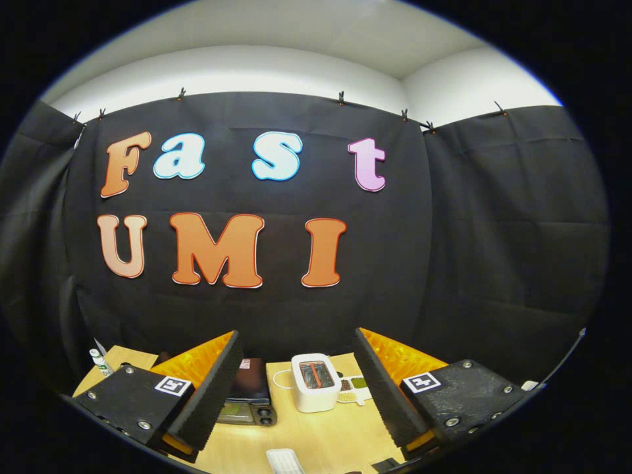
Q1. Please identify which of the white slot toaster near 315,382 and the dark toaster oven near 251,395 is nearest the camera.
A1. dark toaster oven

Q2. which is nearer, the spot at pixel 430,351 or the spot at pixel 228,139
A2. spot at pixel 228,139

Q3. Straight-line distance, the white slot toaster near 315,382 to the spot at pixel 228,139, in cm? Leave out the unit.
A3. 95.9

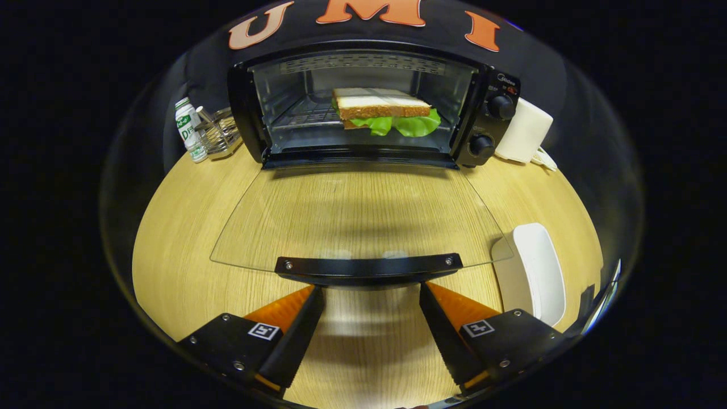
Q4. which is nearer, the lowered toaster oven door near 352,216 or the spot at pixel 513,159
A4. lowered toaster oven door near 352,216

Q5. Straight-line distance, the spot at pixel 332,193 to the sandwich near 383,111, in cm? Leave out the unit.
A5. 11.9

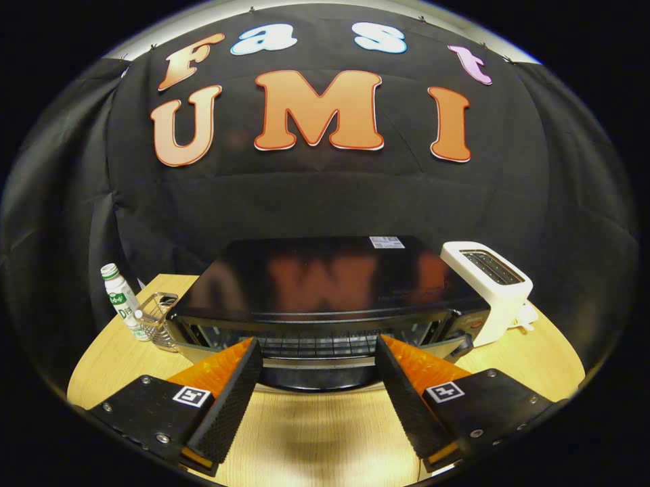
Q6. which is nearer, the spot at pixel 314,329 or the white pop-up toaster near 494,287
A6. spot at pixel 314,329

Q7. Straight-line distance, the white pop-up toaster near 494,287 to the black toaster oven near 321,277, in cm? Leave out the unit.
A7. 26.1

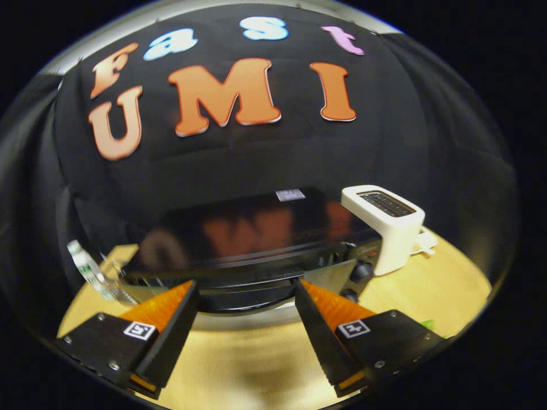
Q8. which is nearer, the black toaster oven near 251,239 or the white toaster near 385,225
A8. black toaster oven

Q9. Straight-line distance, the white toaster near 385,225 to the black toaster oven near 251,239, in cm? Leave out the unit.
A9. 24.7

